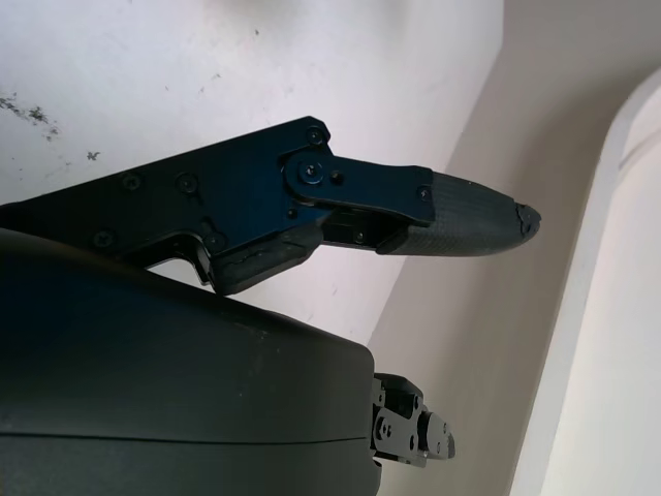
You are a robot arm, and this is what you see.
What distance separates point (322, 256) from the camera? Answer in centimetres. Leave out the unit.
46.1
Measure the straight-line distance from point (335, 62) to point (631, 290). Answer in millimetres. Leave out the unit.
779
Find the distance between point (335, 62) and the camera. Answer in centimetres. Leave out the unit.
37.7
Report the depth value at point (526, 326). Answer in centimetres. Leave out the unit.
72.4
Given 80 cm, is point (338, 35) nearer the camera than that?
yes
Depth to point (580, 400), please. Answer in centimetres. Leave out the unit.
72.8
